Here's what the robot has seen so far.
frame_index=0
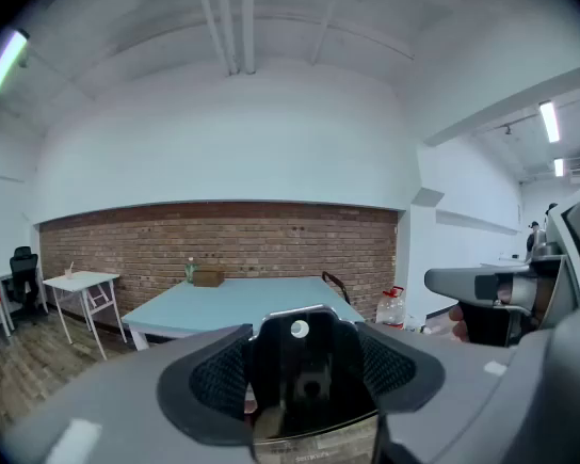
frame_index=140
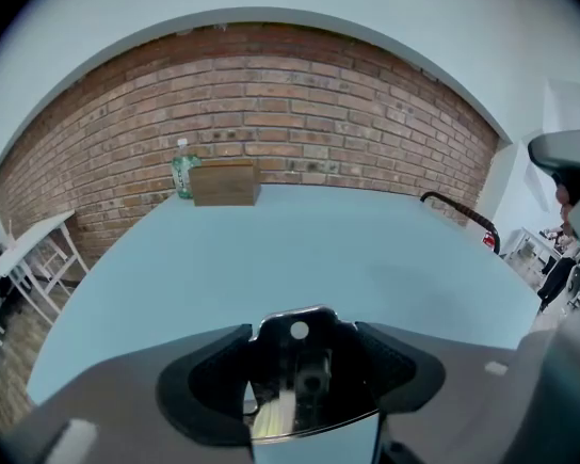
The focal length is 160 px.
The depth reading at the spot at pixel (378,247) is 33 centimetres.
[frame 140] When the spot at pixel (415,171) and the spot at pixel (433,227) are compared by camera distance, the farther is the spot at pixel (415,171).
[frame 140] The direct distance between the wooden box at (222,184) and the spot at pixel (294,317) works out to 44 centimetres.
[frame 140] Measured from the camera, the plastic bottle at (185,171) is 46 centimetres away.
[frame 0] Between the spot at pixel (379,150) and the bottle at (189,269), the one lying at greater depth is the spot at pixel (379,150).
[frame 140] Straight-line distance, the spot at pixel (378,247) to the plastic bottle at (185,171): 60 centimetres.
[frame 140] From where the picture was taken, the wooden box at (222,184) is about 43 centimetres away.
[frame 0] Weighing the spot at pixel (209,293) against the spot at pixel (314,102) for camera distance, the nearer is the spot at pixel (209,293).
